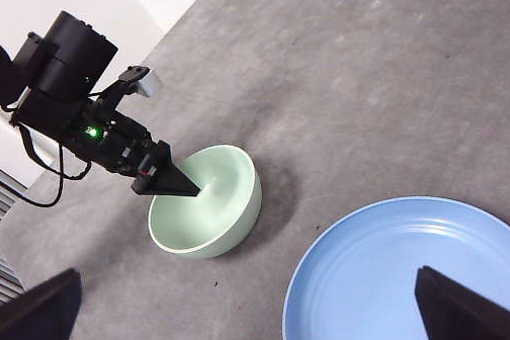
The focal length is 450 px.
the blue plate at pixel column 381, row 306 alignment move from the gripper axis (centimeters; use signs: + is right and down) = [+10.8, +16.4]
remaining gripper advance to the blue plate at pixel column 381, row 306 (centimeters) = 20.3
